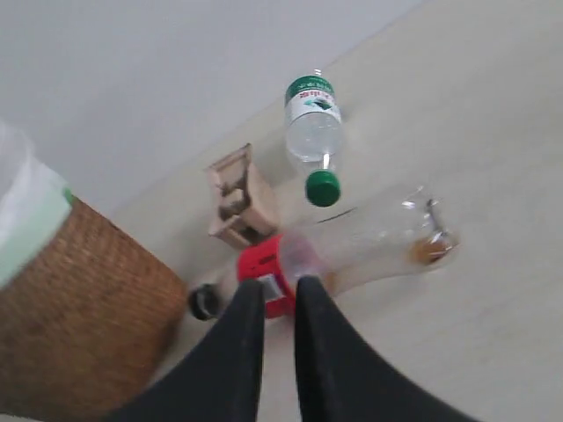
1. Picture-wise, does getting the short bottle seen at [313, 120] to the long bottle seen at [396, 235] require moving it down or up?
down
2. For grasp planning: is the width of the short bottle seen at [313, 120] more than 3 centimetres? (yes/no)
Yes
